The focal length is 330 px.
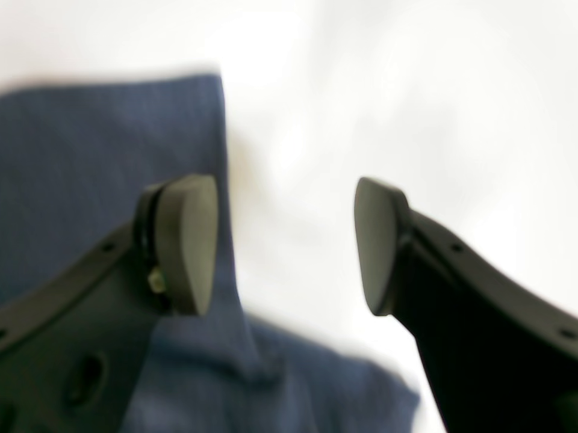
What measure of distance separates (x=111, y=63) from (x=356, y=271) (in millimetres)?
188

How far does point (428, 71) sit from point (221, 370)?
0.684 feet

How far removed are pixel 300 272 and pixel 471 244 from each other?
0.102 metres

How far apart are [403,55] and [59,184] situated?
21.2 centimetres

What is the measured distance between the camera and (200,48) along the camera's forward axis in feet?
0.638

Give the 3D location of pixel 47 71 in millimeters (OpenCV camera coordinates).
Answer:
(-142, -85, 190)

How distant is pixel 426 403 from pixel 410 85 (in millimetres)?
185

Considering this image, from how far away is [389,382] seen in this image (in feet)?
0.618

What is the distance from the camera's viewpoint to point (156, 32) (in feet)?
0.635

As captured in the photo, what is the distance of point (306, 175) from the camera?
0.193 meters

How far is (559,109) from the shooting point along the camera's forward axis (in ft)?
0.661

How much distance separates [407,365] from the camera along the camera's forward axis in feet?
0.620

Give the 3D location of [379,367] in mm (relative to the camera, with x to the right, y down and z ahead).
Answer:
(51, 87, 189)

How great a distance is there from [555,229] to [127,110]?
262mm

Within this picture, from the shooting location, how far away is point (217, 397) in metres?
0.173

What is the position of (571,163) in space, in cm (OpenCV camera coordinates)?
(17.0, -3.2, 20.0)

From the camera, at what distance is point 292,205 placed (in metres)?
0.192

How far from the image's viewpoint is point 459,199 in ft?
0.645
